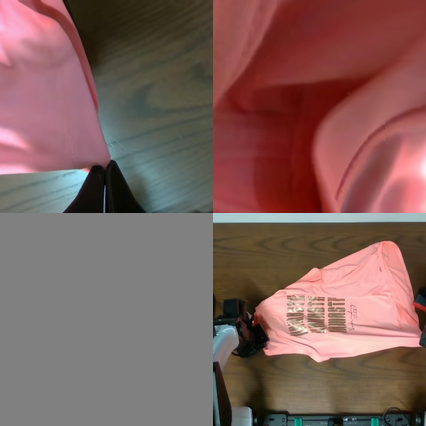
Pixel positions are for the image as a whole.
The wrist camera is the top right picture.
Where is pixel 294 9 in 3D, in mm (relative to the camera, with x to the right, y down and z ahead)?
(-5, -21, 77)

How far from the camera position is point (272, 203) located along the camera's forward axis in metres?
0.088

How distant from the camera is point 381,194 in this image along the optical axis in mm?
104

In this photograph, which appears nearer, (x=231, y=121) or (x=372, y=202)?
(x=231, y=121)

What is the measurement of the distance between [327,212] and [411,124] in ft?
0.114

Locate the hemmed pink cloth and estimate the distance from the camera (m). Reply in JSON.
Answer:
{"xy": [292, 138], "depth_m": 0.087}

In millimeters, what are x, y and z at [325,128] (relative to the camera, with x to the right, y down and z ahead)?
(1, 5, 88)

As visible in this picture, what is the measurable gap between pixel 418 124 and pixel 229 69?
57 millimetres

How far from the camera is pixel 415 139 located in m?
0.104

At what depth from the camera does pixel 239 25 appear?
7.2cm

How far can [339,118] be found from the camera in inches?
3.49

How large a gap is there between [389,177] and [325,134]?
0.028 meters

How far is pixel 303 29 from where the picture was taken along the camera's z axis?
8.0cm

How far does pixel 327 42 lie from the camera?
3.25 inches

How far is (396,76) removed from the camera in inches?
3.63

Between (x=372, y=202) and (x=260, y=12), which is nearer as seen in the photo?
(x=260, y=12)
